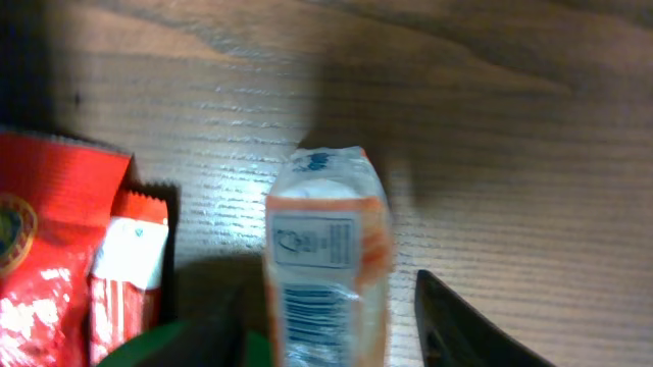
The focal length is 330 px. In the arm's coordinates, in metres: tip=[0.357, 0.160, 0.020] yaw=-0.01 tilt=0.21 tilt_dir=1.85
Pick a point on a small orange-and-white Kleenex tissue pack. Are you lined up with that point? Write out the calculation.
Small orange-and-white Kleenex tissue pack: at (330, 253)
Going straight down, the gripper lands at: (322, 303)
Gap right in the image ~ 0.003 m
Gap up in the image ~ 0.027 m
Image right, in the arm's axes = (cos(yaw), sin(yaw)) = (cos(-0.01), sin(-0.01)) = (1.000, -0.010)
Image up, in the arm's axes = (-sin(yaw), cos(yaw)) = (0.010, 1.000)
Move = gap right * image right + gap up * image up = 0.003 * (1.000, -0.010) + 0.027 * (0.010, 1.000) = (0.003, 0.027) m
New position = tip + move = (0.357, 0.160) + (0.003, 0.027) = (0.360, 0.187) m
Length of the move = sqrt(0.003**2 + 0.027**2) = 0.027 m
Lined up (within 0.02 m)? 0.027 >= 0.02, so no
